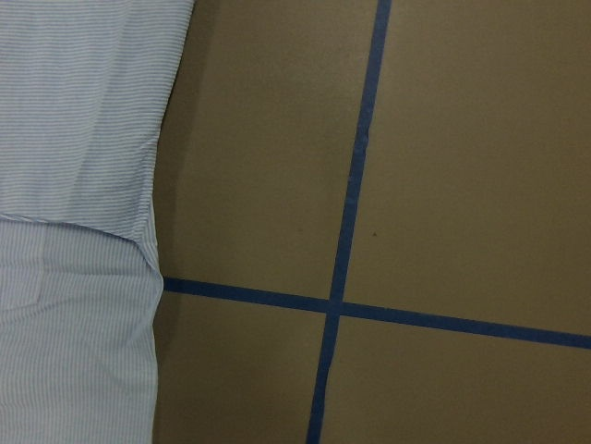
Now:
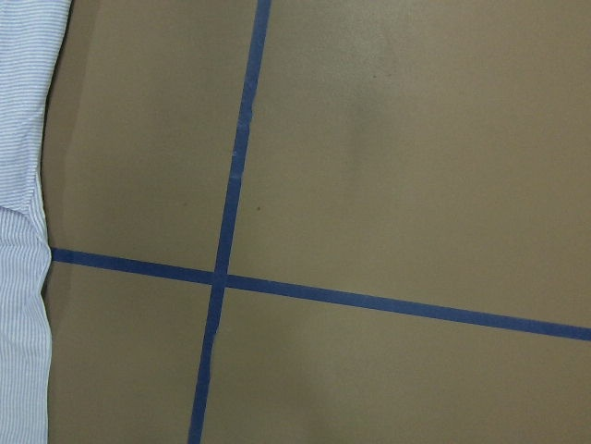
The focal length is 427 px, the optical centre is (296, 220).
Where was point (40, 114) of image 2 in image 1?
[156, 137]
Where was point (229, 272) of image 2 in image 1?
[344, 300]
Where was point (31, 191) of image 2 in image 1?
[145, 218]
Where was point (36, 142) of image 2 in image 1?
[152, 166]
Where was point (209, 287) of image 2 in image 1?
[324, 315]
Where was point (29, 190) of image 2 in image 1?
[141, 216]
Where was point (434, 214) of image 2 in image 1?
[544, 240]
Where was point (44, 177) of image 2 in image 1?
[156, 201]
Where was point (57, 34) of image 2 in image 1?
[176, 57]
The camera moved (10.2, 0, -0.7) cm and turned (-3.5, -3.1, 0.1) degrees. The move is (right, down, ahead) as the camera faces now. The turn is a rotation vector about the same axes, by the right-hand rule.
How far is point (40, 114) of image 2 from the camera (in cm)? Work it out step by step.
Same point in image 1: (156, 137)
Lens distortion: small
With the camera's turn undone = (156, 137) rotated by (3.5, 3.1, -0.1) degrees = (179, 111)
Shift in x = 179 - 40 = 139 px
Pixels from centre = 179 - 296 = -117 px
Depth = (focal length * move right - pixels from centre * move ahead) / shift = (427 * 10.2 - (-117) * (-0.7)) / 139 = (4355.4 - 81.9) / 139 = 4273.5 / 139 = 30.7 cm
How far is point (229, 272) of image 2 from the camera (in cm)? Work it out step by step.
Same point in image 1: (344, 300)
Lens distortion: small
With the camera's turn undone = (344, 300) rotated by (3.5, 3.1, -0.1) degrees = (367, 274)
Shift in x = 367 - 229 = 138 px
Pixels from centre = 367 - 296 = 71 px
Depth = (focal length * move right - pixels from centre * move ahead) / shift = (427 * 10.2 - 71 * (-0.7)) / 138 = (4355.4 - (-49.7)) / 138 = 4405.1 / 138 = 31.9 cm
